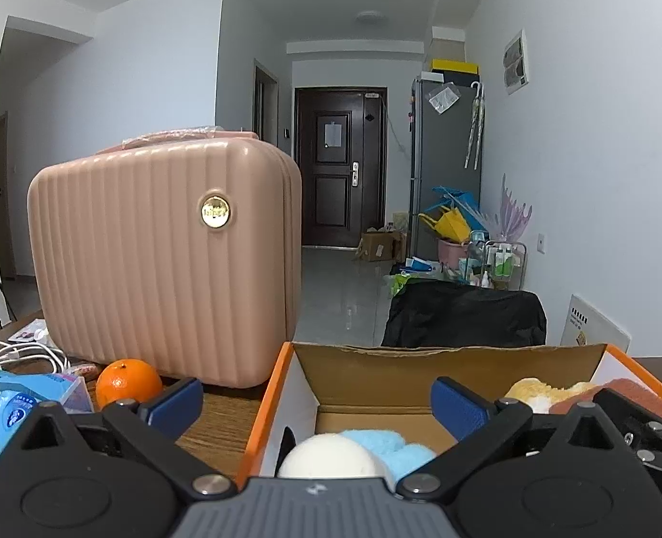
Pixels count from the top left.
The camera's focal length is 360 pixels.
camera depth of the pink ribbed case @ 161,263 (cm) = 29.0
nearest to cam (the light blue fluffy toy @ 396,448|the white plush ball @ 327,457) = white plush ball
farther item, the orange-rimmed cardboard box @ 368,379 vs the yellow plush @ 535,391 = orange-rimmed cardboard box
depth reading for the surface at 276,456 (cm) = 18.6
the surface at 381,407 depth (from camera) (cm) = 30.2
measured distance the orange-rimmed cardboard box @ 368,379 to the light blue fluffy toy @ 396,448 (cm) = 8.6
